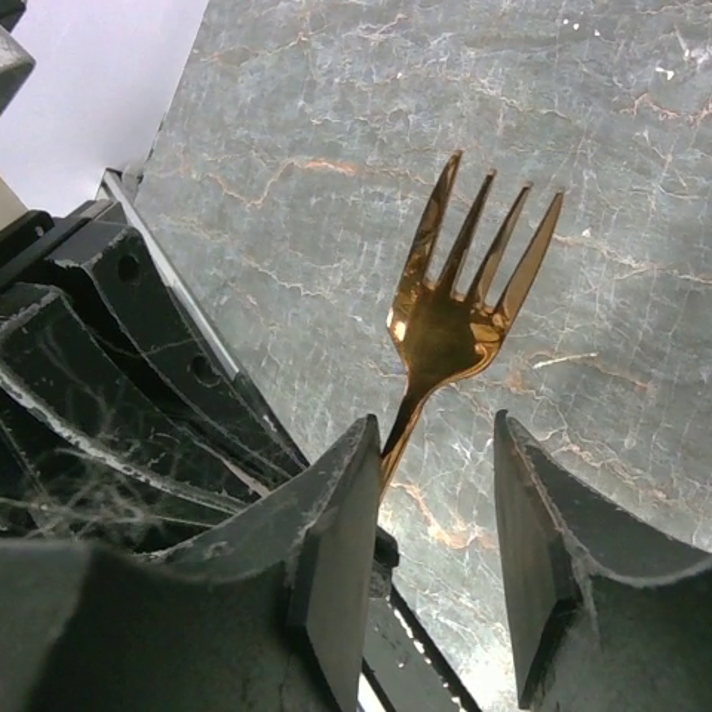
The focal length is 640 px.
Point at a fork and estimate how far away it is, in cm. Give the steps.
Pixel: (448, 330)
Endpoints: (390, 311), (496, 353)
Size in pixels = √((496 - 390)² + (353 - 311)²) = 114 px
Physical size ≈ 2.4 cm
Depth = focal length × physical size / size in pixels = 640 × 2.4 / 114 = 13.5 cm
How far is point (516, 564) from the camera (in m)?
0.10
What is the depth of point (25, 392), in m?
0.13
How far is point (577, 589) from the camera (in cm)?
5.7
